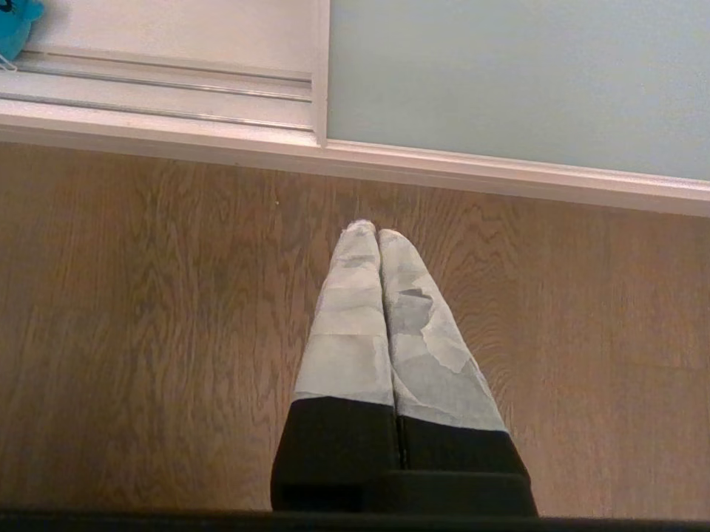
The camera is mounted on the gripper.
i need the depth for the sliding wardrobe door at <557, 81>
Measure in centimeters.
Around 44.8 centimeters.

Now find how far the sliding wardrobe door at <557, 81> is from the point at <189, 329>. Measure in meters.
Roughly 0.519 meters.

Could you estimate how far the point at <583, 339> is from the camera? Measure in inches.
Close to 27.2 inches.

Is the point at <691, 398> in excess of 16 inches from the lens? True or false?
true

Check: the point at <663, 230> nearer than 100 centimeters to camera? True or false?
true

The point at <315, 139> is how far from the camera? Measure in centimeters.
The camera is 60.2 centimeters from the point at <315, 139>.

